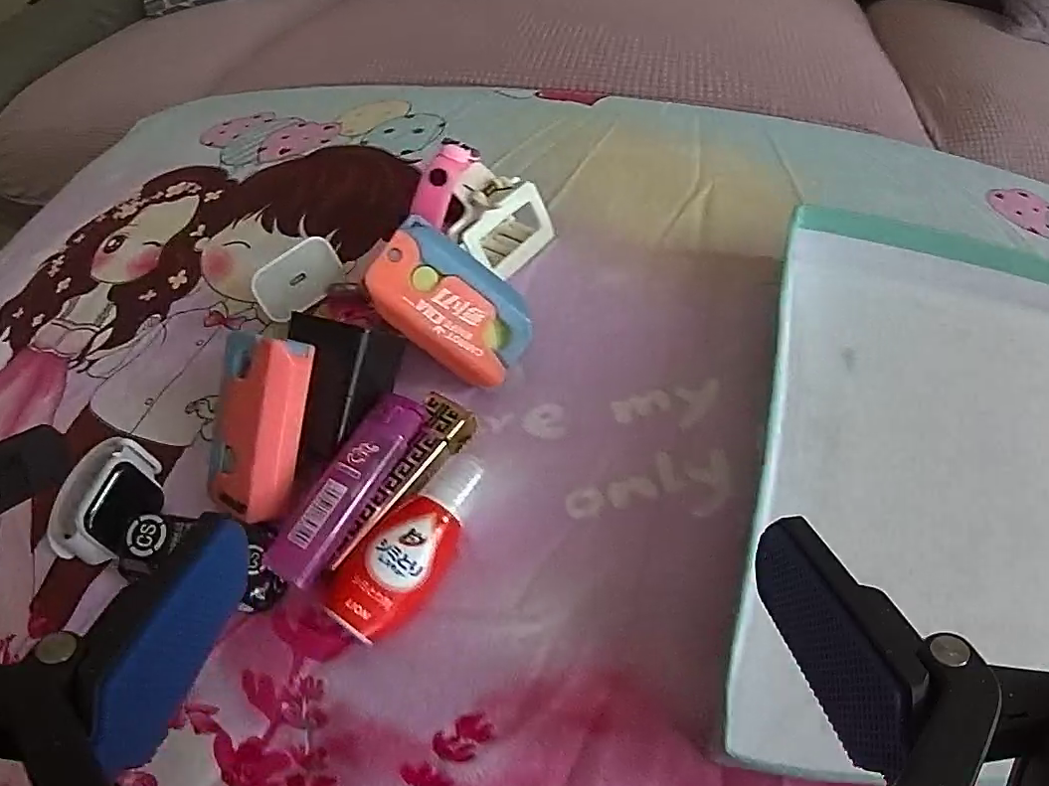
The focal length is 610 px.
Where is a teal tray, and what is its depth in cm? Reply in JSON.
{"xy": [790, 434], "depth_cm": 21.0}
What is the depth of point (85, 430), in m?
0.260
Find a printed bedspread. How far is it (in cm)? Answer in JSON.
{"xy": [587, 762], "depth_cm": 14.8}
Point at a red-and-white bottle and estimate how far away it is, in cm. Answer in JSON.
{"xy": [403, 558], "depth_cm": 18.8}
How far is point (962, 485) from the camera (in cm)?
17.8
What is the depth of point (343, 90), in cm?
49.6
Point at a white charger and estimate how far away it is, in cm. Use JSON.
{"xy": [298, 275], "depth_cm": 27.0}
